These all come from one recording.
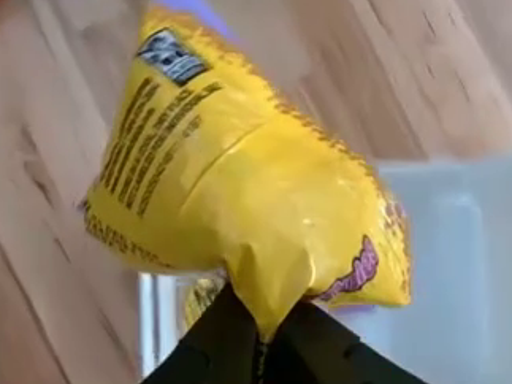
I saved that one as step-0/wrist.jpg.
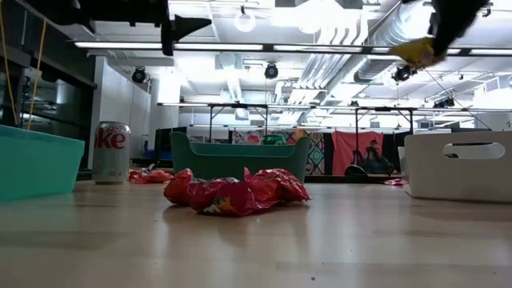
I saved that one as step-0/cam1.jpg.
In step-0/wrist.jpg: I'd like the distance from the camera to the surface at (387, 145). 0.316 m, roughly.
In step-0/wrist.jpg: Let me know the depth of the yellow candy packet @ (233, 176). Maybe 0.088 m.
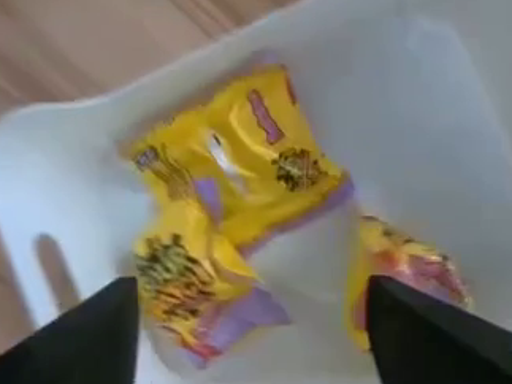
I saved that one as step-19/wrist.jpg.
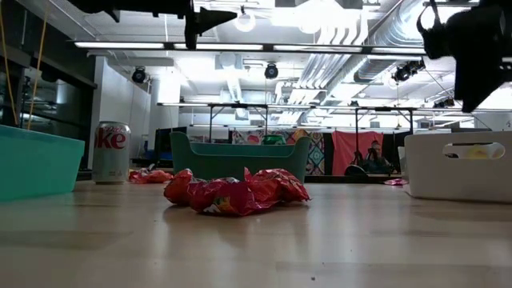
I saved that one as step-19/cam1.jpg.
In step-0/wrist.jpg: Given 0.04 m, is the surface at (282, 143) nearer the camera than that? nope
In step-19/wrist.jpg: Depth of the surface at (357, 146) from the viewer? Its depth is about 0.235 m.
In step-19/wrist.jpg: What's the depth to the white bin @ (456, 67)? 0.231 m or so.
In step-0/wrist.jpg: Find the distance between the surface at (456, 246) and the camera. 0.309 m or so.
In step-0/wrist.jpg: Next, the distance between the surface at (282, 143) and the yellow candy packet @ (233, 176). Just about 0.012 m.
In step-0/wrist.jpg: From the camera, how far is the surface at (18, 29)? Looks like 0.311 m.
